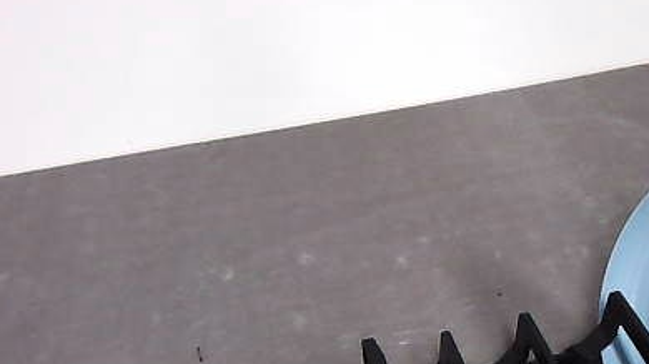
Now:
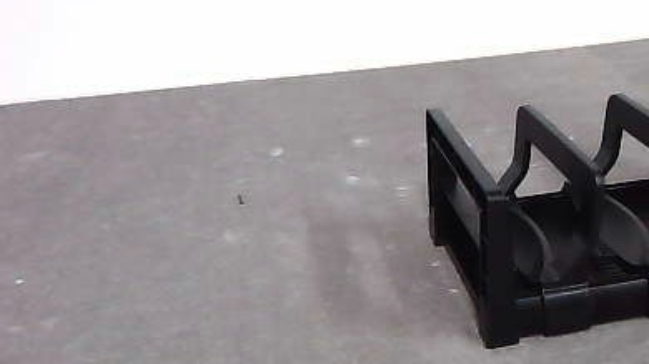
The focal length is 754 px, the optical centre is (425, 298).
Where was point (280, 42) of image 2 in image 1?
[221, 105]
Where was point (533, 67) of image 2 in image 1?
[470, 127]
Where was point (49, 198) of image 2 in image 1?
[23, 352]
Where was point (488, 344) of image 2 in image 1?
out of view
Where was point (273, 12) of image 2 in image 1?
[212, 79]
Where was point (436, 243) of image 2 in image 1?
out of view
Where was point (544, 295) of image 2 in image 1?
out of view
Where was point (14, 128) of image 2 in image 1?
out of view
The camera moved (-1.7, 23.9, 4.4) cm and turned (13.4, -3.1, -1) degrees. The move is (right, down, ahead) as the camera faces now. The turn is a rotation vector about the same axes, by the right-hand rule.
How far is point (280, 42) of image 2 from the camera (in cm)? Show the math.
Same point in image 1: (221, 105)
Lens distortion: small
Without the rotation = (221, 105) rotated by (-13.4, 3.1, 1) degrees = (272, 284)
Parallax in y = 284 - 42 = 242 px
Pixels from centre = 284 - 298 = -14 px
Depth = (focal length * move down - pixels from centre * move ahead) / parallax = (754 * 23.9 - (-14) * 4.4) / 242 = (18020.6 - (-61.6)) / 242 = 18082.2 / 242 = 74.7 cm
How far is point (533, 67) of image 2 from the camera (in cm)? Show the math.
Same point in image 1: (470, 127)
Lens distortion: small
Without the rotation = (470, 127) rotated by (-13.4, 3.1, 1) degrees = (511, 307)
Parallax in y = 307 - 67 = 240 px
Pixels from centre = 307 - 298 = 9 px
Depth = (focal length * move down - pixels from centre * move ahead) / parallax = (754 * 23.9 - 9 * 4.4) / 240 = (18020.6 - 39.6) / 240 = 17981 / 240 = 74.9 cm
